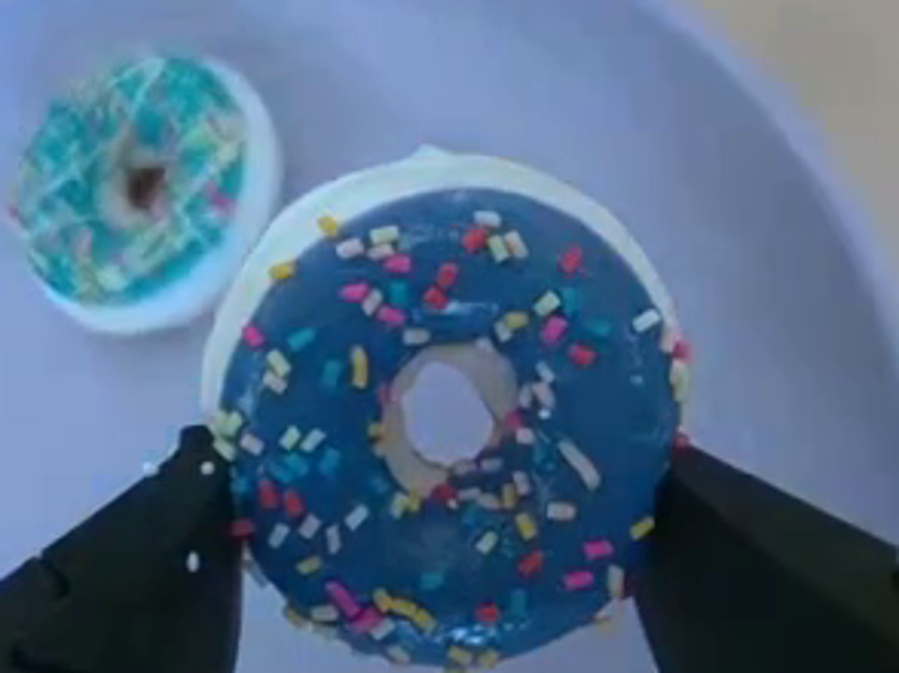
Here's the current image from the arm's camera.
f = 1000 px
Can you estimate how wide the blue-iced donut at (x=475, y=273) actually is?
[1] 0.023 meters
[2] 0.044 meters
[2]
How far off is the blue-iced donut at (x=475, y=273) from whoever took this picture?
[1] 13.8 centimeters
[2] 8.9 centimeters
[2]
